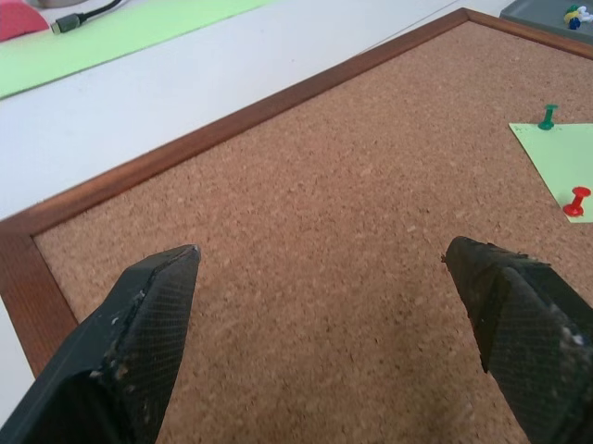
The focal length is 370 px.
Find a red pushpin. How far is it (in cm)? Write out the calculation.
Position in the image: (573, 210)
Edge pixels: (570, 215), (584, 187)
Size in the image = sqrt((584 - 570)^2 + (215 - 187)^2) = 31 px
Physical size: about 1.4 cm
Distance = focal length * physical size / size in the image = 370 * 1.4 / 31 = 16.7 cm
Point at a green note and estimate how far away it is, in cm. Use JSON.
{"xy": [561, 152], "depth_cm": 19.1}
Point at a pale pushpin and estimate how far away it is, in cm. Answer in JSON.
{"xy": [547, 125], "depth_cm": 20.4}
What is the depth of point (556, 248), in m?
0.151
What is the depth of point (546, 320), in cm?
6.4
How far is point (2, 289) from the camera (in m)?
0.140
